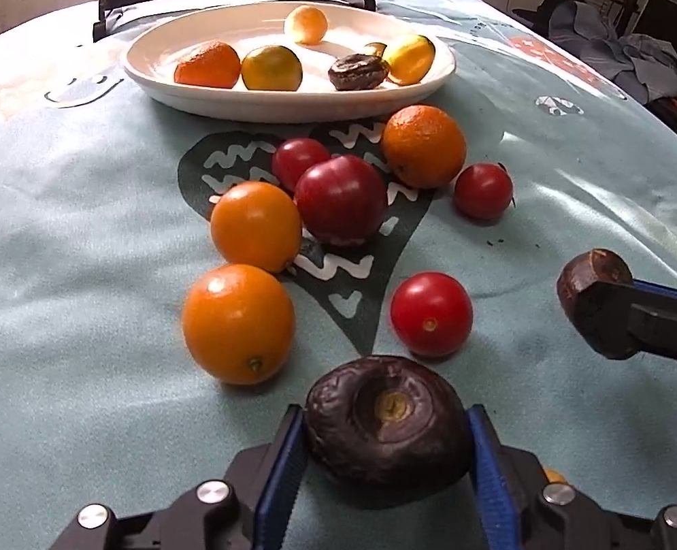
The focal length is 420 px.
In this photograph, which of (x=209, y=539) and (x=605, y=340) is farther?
(x=605, y=340)

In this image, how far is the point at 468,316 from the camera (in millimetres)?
140

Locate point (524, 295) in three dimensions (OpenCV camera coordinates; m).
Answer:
(0.085, 0.008, 0.178)

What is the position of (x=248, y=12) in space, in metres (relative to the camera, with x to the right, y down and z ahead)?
(-0.097, -0.264, 0.355)

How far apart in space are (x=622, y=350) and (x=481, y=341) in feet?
0.193

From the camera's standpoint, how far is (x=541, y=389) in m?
0.144

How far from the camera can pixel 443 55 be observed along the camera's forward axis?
0.297m

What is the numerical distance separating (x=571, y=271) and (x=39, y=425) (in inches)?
7.71

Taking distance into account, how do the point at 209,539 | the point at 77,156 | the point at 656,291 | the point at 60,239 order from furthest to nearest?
the point at 77,156 > the point at 60,239 > the point at 656,291 > the point at 209,539

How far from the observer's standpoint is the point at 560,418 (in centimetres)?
13.6

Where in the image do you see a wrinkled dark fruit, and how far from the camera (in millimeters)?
(386, 436), 101 millimeters

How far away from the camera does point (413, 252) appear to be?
189 millimetres

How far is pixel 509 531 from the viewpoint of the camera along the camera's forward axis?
0.065m

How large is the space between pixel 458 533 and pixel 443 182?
0.543 feet

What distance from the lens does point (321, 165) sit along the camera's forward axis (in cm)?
17.2

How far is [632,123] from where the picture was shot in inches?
13.78

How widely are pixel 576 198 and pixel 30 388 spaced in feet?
0.984

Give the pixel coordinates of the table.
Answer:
(9, 283)

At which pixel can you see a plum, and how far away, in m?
[339, 199], 0.166 m

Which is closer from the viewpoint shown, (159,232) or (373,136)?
(159,232)
